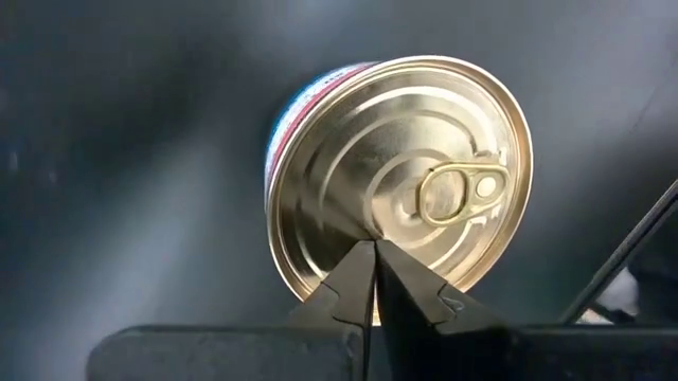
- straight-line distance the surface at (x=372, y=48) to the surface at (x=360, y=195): 5 centimeters
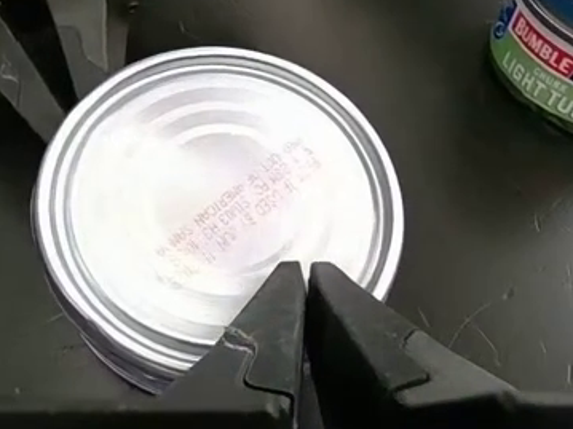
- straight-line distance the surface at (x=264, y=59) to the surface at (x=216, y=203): 4 centimeters
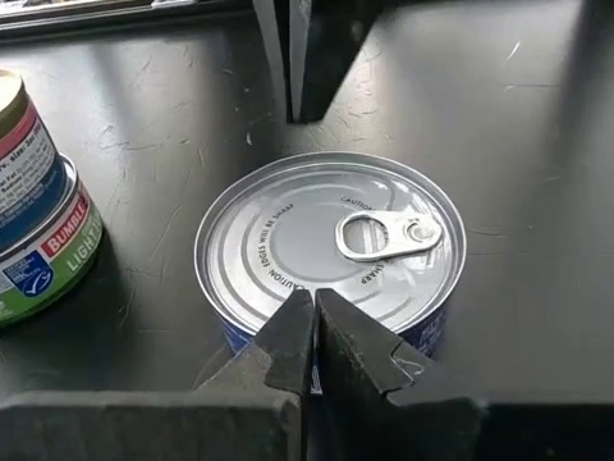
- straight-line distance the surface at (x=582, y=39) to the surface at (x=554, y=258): 21 centimeters
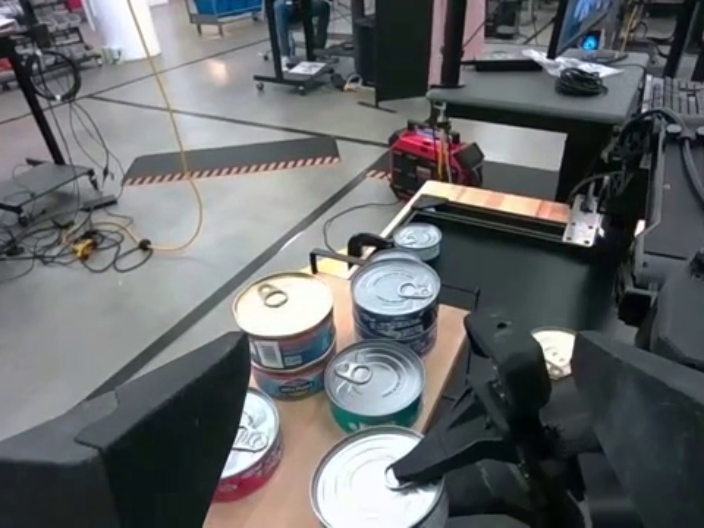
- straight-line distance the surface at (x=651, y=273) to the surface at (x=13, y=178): 370 centimeters
